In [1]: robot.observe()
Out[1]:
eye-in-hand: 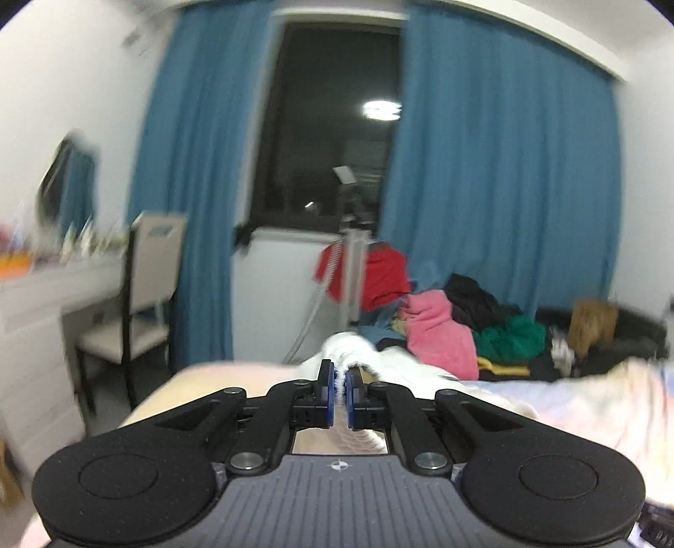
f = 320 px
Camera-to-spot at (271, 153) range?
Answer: The depth is 1.82m.
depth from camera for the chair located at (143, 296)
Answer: The chair located at (143, 296) sits about 1.12m away.
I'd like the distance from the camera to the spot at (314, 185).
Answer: Roughly 1.84m from the viewpoint.
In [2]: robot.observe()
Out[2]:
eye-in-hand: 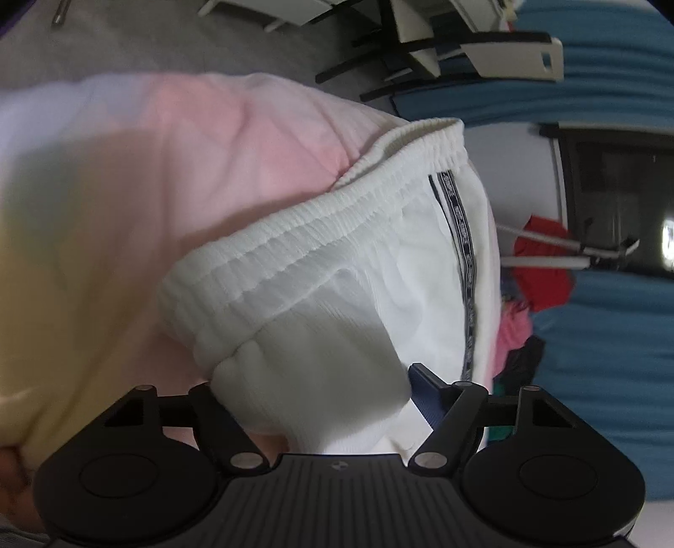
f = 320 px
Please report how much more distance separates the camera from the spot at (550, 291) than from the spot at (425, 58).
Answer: Around 0.21m deeper.
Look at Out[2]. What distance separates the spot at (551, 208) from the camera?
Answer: It's about 1.44m away.
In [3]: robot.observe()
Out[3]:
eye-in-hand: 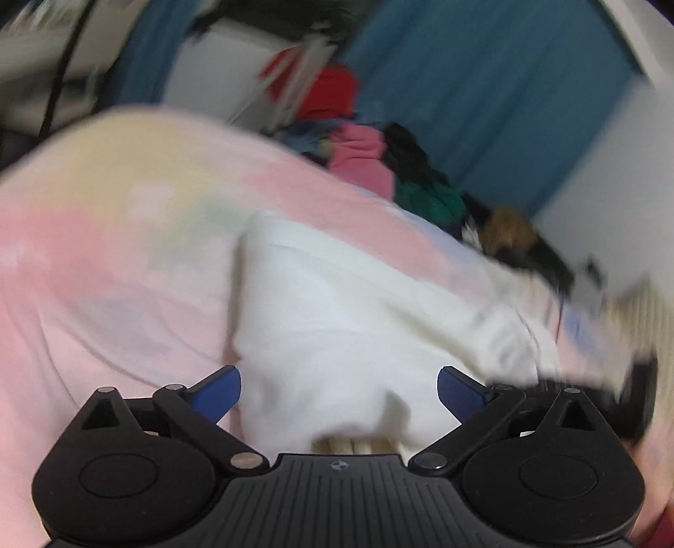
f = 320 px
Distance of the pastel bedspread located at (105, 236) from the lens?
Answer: 0.25m from the camera.
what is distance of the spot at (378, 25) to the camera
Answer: Looks like 1.17m.
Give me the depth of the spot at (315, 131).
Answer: 1.41m.
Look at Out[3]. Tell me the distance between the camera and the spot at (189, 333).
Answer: Looks like 0.24m.
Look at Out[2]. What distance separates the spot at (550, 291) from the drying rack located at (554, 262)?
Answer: About 0.29m, straight-line.
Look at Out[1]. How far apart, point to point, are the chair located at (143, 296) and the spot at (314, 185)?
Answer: Somewhere around 1.18m.
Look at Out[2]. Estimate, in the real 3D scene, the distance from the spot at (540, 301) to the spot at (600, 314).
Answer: It's about 0.53m.
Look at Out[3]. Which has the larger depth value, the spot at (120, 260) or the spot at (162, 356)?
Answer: The spot at (120, 260).
